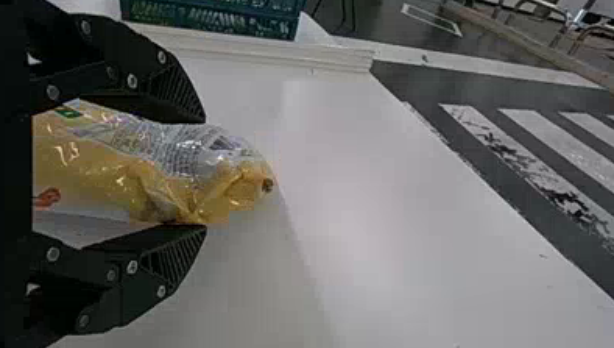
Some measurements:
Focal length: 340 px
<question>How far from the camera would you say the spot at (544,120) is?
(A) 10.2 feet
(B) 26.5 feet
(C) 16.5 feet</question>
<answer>(A) 10.2 feet</answer>
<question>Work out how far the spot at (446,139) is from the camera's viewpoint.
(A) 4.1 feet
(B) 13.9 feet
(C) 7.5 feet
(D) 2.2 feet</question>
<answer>(C) 7.5 feet</answer>
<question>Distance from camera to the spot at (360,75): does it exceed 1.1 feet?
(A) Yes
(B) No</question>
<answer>(A) Yes</answer>
